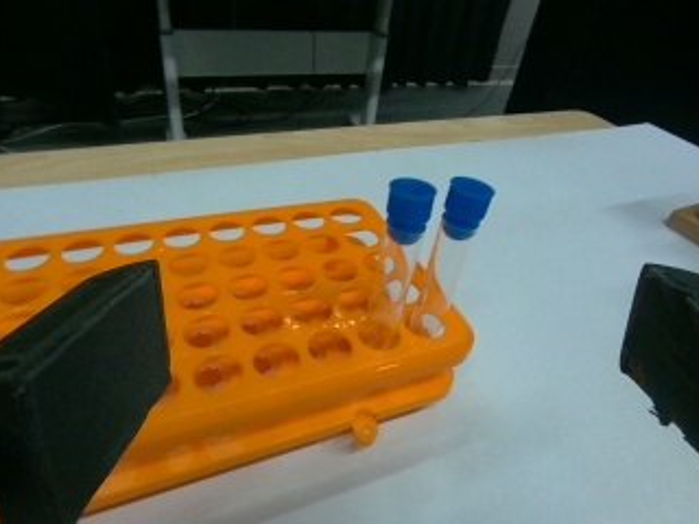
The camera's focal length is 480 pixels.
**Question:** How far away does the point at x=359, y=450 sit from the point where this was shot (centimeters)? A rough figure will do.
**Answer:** 21 centimeters

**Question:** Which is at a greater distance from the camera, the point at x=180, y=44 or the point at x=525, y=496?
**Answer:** The point at x=180, y=44

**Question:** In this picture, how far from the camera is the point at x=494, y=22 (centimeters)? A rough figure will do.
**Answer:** 239 centimeters

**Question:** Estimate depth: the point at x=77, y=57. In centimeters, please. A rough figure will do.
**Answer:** 142 centimeters

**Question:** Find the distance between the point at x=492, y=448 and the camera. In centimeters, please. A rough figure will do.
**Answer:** 22 centimeters

